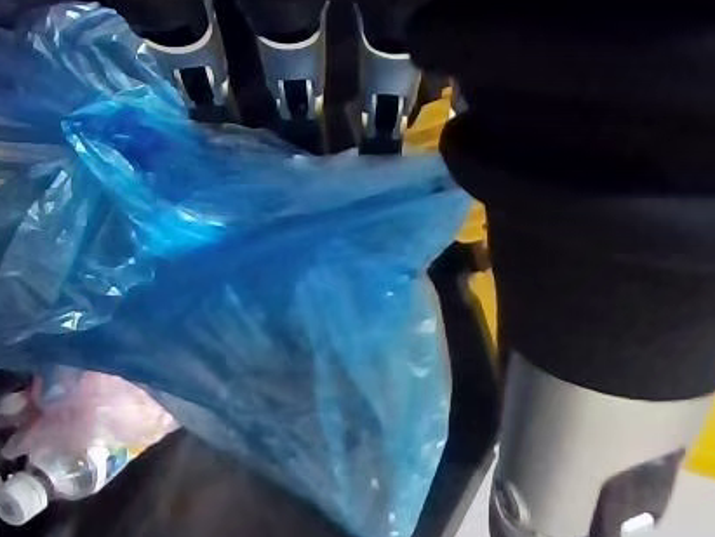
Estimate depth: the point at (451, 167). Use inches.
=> 2.7
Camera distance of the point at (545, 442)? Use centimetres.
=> 8.9
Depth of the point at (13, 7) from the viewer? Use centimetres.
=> 18.9
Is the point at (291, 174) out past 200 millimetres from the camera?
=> Nope.
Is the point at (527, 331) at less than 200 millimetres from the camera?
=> Yep.
